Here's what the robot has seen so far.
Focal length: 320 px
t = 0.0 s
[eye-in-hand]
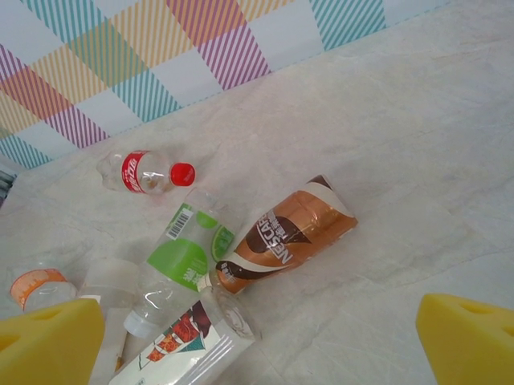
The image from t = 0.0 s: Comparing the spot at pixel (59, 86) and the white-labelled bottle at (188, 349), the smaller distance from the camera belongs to the white-labelled bottle at (188, 349).
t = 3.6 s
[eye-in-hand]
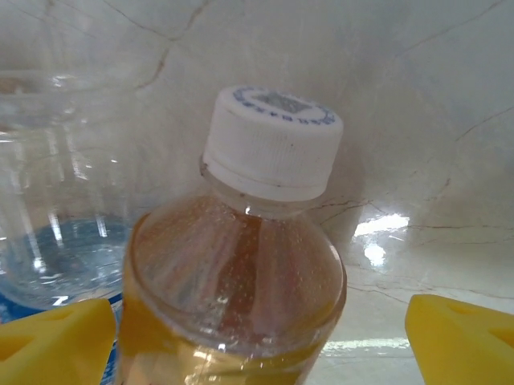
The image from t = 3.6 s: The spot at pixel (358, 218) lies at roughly 10.9 centimeters from the camera.
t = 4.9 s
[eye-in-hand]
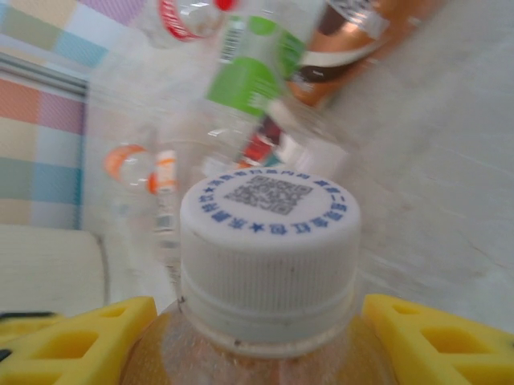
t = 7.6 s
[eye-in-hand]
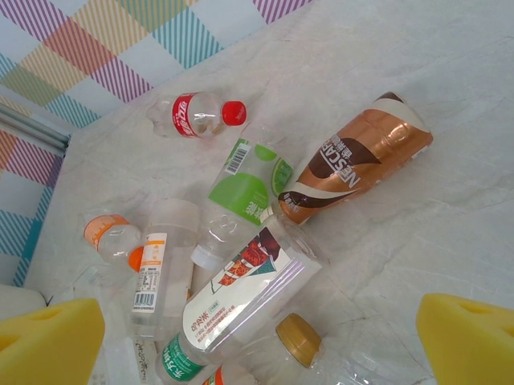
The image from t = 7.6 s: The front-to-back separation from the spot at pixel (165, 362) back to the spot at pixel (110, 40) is 24.7 centimeters.
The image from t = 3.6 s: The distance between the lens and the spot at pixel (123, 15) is 11.3 centimeters.
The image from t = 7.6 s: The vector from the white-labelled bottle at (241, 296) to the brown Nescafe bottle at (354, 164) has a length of 13.9 centimeters.
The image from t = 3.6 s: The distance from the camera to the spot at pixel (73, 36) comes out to 12.5 centimeters.
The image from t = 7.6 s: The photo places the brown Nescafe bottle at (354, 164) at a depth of 25.4 centimeters.
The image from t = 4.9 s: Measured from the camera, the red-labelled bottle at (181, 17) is 34.0 centimeters away.
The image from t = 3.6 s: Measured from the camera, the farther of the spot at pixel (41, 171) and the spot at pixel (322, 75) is the spot at pixel (41, 171).
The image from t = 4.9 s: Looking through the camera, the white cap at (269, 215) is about 6.6 centimeters away.
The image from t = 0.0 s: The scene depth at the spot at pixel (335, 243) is 30.5 centimeters.
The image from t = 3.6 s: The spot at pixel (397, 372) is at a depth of 13.0 centimeters.
